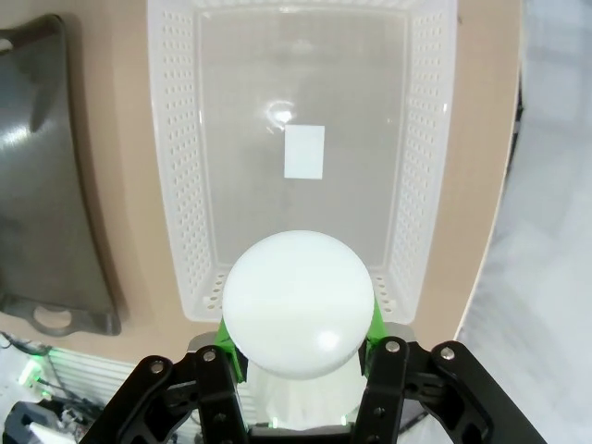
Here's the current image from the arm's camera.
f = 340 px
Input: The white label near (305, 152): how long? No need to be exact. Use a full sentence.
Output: The overall length of the white label near (305, 152) works out to 50 mm.
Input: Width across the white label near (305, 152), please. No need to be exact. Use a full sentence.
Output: The white label near (305, 152) is approximately 35 mm in width.
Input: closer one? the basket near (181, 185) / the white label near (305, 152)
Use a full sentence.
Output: Between the basket near (181, 185) and the white label near (305, 152), the one more in the foreground is the basket.
